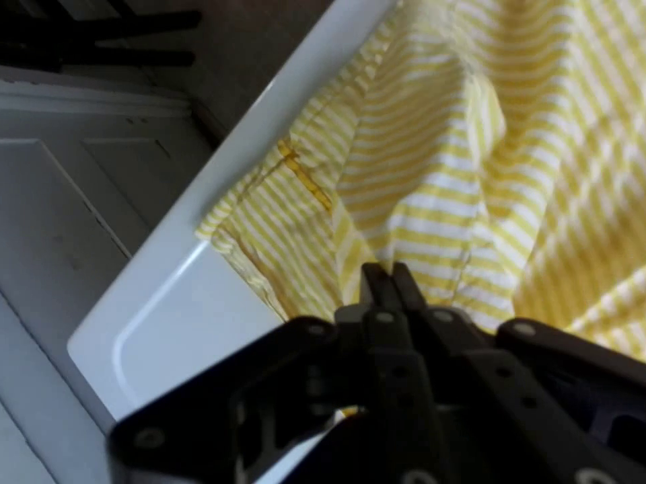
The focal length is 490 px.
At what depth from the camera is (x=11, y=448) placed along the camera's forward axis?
1.781 feet

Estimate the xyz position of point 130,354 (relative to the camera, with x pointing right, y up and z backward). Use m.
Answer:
(-0.165, -0.097, -0.413)

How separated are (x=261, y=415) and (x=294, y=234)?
226 millimetres

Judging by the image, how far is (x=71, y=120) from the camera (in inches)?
40.90

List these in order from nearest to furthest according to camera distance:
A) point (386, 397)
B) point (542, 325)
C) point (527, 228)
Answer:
1. point (386, 397)
2. point (542, 325)
3. point (527, 228)

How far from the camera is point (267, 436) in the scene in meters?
0.11

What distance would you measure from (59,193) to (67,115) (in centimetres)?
26.8

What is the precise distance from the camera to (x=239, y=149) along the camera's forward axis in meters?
0.33

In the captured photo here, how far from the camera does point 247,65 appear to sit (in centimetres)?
136.0

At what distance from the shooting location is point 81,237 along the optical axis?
33.08 inches

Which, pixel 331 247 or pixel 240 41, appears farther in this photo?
pixel 240 41

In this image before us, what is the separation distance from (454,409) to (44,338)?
2.324 feet

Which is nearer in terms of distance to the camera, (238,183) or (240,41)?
(238,183)

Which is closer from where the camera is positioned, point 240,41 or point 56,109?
point 56,109

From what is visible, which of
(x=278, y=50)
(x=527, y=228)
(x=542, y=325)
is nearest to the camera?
(x=542, y=325)

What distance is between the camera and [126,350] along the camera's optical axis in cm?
41.4

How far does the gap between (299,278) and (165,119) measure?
46.67 inches

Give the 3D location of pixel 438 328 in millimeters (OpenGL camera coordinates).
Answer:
(28, -22, -125)

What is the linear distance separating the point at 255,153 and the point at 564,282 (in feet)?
0.65

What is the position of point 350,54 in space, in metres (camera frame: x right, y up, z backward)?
(0.016, 0.108, -0.286)

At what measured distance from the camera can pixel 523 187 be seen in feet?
0.72

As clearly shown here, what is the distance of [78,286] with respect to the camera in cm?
76.7

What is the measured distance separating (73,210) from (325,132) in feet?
2.39
